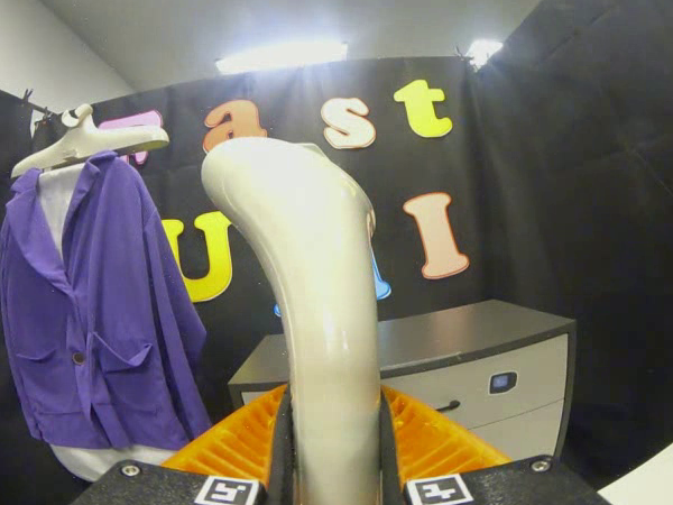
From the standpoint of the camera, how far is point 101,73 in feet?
7.498

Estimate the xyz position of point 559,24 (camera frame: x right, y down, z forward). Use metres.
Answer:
(0.622, -0.706, 0.678)

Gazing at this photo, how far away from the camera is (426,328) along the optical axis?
650 mm

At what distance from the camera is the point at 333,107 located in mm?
1200

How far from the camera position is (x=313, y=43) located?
275.7 centimetres

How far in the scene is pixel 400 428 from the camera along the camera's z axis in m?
0.105

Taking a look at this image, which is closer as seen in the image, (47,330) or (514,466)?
(514,466)

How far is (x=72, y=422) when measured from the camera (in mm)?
442

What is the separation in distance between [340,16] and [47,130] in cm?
241.1

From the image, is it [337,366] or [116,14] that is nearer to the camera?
[337,366]

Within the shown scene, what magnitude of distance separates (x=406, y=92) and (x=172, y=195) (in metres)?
0.916

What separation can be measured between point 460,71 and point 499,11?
7.004ft

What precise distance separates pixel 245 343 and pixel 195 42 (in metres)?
2.870

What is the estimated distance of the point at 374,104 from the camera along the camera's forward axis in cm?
119.6

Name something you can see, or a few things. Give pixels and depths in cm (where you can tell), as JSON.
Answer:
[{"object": "garment steamer", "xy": [317, 315], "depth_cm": 12.3}, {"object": "white hanger", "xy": [91, 138]}, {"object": "grey drawer cabinet", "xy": [491, 366], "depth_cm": 46.1}, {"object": "purple jacket", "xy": [93, 315], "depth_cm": 46.4}]

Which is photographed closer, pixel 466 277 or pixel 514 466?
pixel 514 466

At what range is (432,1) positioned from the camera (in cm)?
218.8

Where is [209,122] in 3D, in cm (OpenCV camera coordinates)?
(-45.5, -52.3, 117.8)
